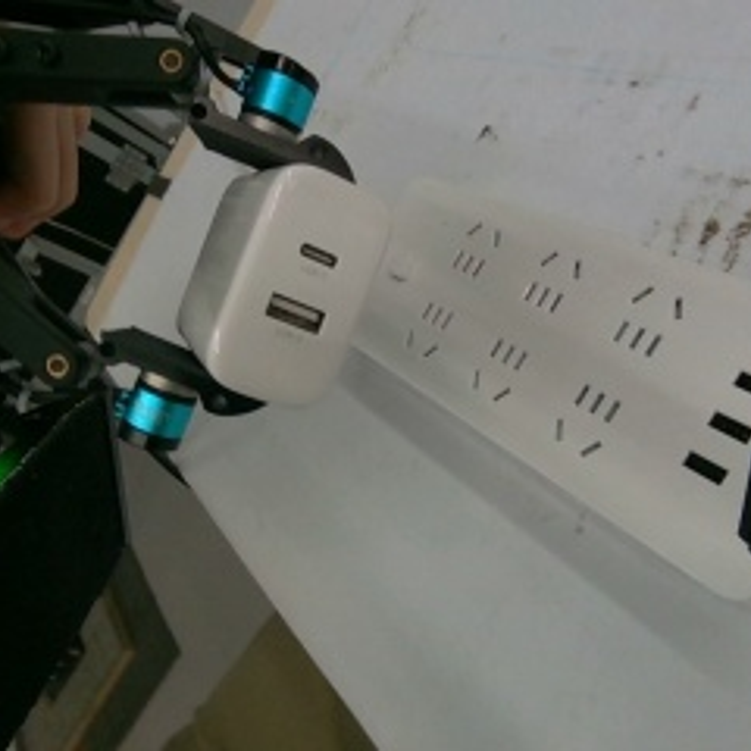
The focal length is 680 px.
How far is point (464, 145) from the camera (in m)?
0.35
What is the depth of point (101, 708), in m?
1.55
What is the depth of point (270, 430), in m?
0.38
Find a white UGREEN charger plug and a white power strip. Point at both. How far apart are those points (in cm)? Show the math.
White UGREEN charger plug: at (298, 236), depth ~ 13.3 cm
White power strip: at (583, 342), depth ~ 23.8 cm
Offset across the image ~ 9.2 cm
Depth offset = 23.8 - 13.3 = 10.5 cm
Distance = sqrt(offset across the image**2 + depth offset**2) = sqrt(9.2**2 + 10.5**2) = 14.0 cm
